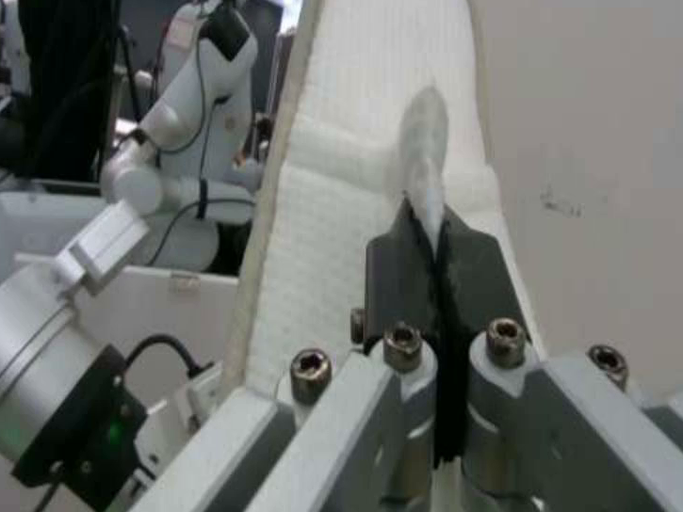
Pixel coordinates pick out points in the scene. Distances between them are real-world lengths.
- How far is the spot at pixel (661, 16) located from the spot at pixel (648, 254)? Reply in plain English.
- The 3D distance between the spot at pixel (661, 16) and the spot at pixel (648, 254) comes to 16.5 inches.
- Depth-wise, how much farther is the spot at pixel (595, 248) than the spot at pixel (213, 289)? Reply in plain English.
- The spot at pixel (595, 248) is farther from the camera than the spot at pixel (213, 289) by 10.4 inches.
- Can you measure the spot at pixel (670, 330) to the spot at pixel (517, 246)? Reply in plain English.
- Taking depth into account, the spot at pixel (670, 330) and the spot at pixel (517, 246) are 17.2 inches apart.
